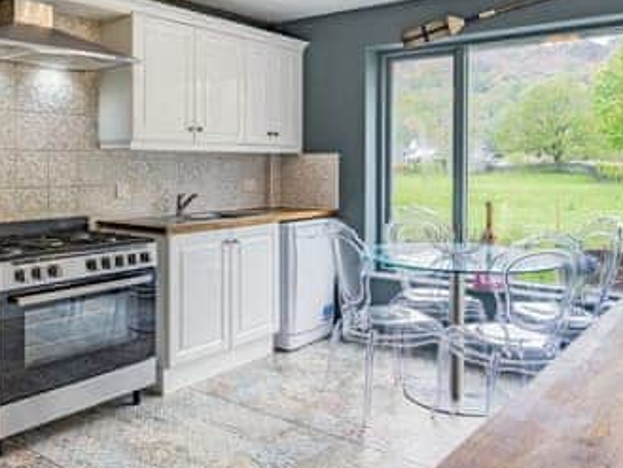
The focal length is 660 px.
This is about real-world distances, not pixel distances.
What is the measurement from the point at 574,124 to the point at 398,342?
1.74 meters

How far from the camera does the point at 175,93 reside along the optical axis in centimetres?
395

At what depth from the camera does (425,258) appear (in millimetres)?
3458

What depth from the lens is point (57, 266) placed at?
294 centimetres

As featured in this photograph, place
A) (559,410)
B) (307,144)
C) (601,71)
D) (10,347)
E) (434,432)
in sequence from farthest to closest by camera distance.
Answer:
(307,144) > (601,71) > (434,432) > (10,347) > (559,410)

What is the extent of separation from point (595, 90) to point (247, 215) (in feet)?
7.63

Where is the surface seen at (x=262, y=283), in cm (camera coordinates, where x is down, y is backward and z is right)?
(31, -433, -33)

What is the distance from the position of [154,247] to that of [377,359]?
1.80 metres

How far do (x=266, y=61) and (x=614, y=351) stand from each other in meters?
3.69

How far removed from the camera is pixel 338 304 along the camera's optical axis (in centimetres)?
506

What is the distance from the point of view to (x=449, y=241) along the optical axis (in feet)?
14.8

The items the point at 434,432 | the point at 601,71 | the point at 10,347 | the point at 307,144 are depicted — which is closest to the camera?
the point at 10,347

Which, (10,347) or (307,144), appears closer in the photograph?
(10,347)

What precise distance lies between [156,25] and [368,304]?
2.04 meters

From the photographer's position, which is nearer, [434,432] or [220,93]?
[434,432]

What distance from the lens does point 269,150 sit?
15.8ft

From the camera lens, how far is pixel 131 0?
3.60 metres

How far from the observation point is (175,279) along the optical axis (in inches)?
145

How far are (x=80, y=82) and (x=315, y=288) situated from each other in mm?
2137

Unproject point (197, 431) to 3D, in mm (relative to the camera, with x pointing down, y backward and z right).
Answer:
(945, -3229, -557)

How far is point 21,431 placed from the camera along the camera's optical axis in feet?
9.63

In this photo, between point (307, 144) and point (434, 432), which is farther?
point (307, 144)

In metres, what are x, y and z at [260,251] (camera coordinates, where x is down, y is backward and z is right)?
(0.10, -4.29, -0.34)
